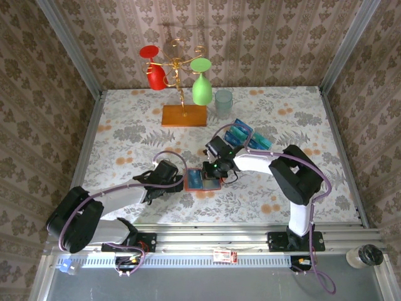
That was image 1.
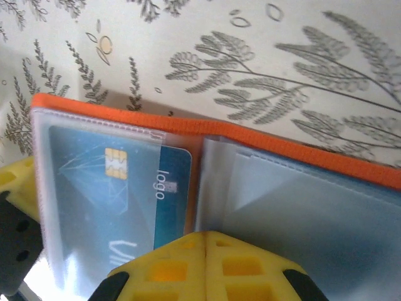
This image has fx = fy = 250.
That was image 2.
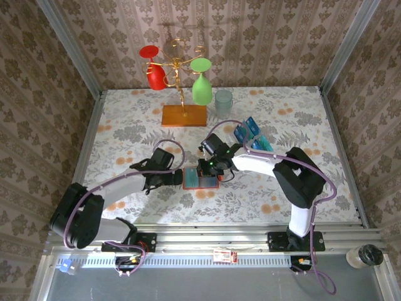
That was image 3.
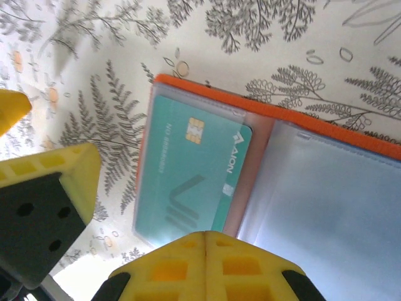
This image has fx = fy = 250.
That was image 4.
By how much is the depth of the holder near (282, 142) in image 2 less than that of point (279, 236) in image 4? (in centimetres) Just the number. 2.9
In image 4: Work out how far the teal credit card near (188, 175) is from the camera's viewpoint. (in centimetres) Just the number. 12.0
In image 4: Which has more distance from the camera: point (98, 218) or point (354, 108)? point (98, 218)
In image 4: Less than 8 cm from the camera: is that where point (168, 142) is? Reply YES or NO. NO.
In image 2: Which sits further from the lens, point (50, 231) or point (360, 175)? point (50, 231)
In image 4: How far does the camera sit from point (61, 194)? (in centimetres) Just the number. 10.5
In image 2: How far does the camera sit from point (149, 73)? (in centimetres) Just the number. 9.6
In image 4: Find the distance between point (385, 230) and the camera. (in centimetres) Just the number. 8.4
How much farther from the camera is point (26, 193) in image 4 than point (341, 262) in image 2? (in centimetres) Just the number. 2.0
